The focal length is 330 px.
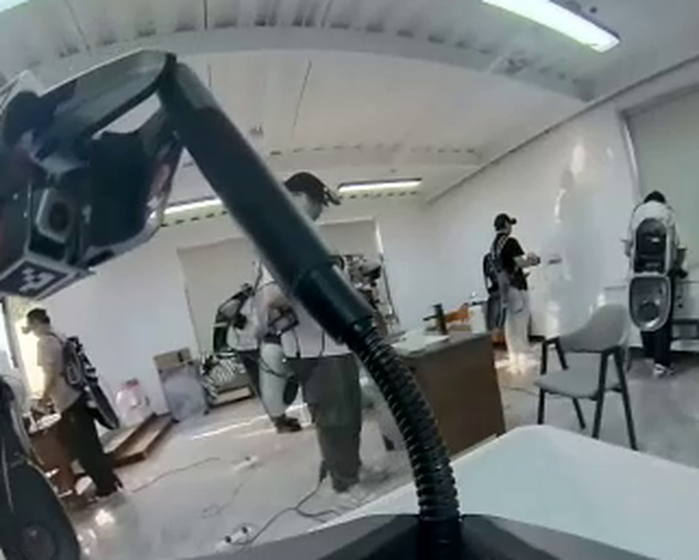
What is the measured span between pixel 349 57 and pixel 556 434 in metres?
2.59

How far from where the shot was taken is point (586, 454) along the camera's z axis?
607 millimetres

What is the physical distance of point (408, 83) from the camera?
9.797 feet

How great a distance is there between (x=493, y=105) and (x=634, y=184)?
176.9 cm

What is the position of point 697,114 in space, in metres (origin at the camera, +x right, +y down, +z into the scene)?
(3.032, -1.820, 1.950)

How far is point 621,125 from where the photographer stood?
2700 mm

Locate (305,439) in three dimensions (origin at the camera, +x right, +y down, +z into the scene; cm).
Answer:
(-44.8, 141.0, 281.1)

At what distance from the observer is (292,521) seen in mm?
1574

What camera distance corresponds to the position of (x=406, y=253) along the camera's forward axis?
18.204 feet

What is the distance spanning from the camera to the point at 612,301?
253.7 centimetres

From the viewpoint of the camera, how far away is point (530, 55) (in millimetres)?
2506

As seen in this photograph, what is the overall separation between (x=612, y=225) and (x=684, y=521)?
3.54 m

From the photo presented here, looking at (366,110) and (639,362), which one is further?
(366,110)

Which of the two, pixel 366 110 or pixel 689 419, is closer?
pixel 689 419

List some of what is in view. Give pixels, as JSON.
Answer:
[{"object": "hose", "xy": [408, 395]}]

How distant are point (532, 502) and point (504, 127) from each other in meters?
4.44

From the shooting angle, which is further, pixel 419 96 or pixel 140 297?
pixel 140 297

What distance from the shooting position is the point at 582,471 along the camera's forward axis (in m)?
0.59
